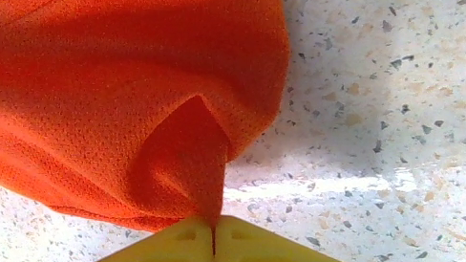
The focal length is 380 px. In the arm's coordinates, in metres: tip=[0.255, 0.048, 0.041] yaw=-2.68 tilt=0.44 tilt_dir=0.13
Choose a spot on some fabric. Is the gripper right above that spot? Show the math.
Fabric: pixel (93, 35)
Where the gripper would land: (256, 172)
Gap right in the picture ≈ -0.050 m
Gap up in the picture ≈ 0.044 m
Picture right, in the arm's axes = (cos(yaw), sin(yaw)) = (cos(-2.68), sin(-2.68)) = (-0.895, -0.445)
Picture up, in the arm's axes = (-sin(yaw), cos(yaw)) = (0.445, -0.895)
Move = gap right * picture right + gap up * picture up = -0.050 * (-0.895, -0.445) + 0.044 * (0.445, -0.895) = (0.064, -0.017) m
Goal = tip + move = (0.255, 0.048) + (0.064, -0.017) = (0.319, 0.031) m
Distance to move = sqrt(0.064^2 + (-0.017)^2) = 0.066 m
Lined up (within 0.02 m)? 0.066 >= 0.02, so no
